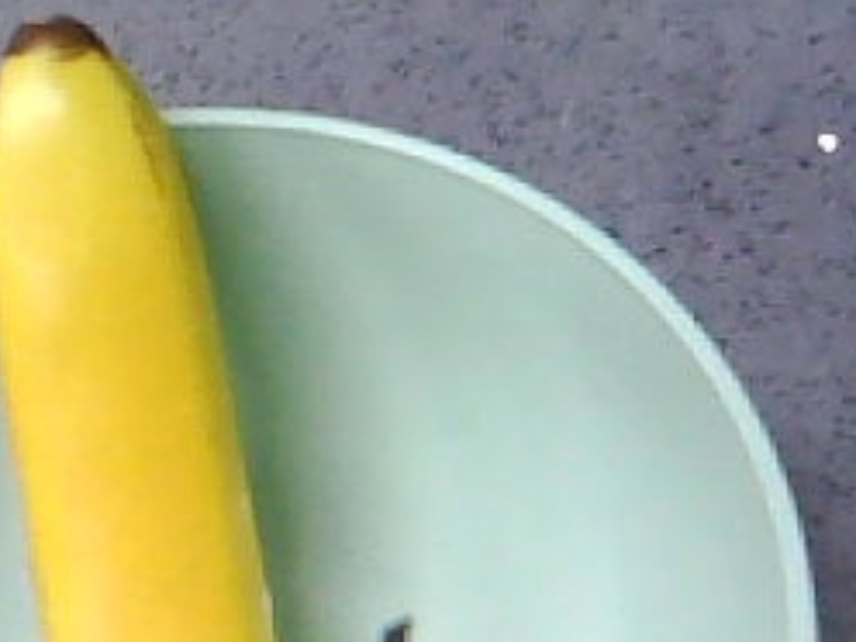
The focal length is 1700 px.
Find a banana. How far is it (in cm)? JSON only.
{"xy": [108, 336], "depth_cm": 27.4}
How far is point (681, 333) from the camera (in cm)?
26.1
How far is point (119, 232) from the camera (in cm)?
27.4
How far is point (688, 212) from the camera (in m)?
0.407
